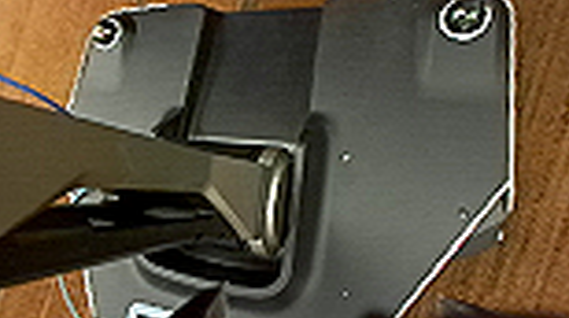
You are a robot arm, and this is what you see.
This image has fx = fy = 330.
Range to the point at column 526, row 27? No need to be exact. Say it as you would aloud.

sixty-two centimetres

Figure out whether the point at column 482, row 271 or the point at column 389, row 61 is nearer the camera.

the point at column 389, row 61

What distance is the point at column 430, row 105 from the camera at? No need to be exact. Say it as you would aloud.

thirty-nine centimetres

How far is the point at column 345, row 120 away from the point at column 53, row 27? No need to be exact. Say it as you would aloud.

one hundred three centimetres

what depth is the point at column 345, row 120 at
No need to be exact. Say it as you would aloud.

forty-one centimetres

